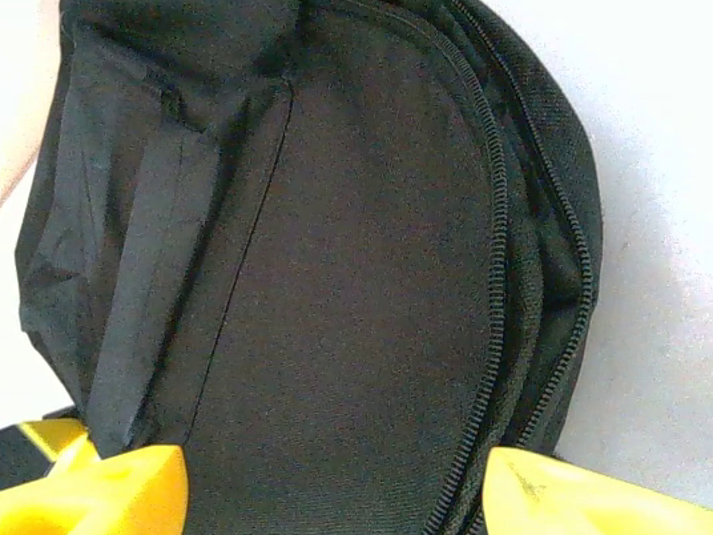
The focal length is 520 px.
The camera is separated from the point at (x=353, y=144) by 22.0 centimetres.
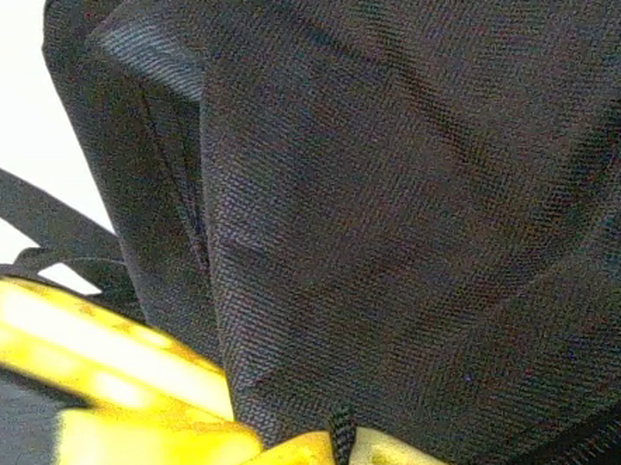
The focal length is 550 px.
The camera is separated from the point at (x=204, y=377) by 13.0 centimetres.
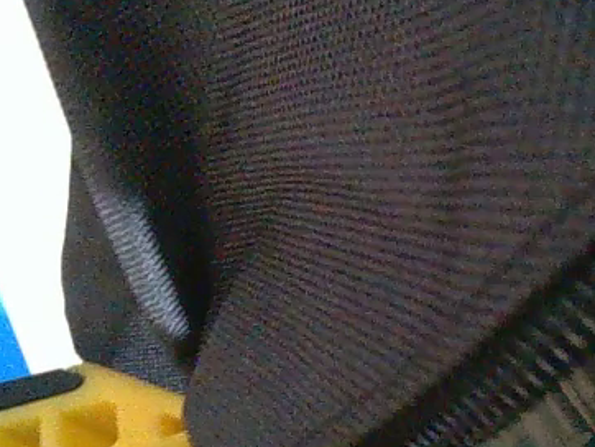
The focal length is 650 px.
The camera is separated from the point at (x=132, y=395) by 12.2 centimetres.
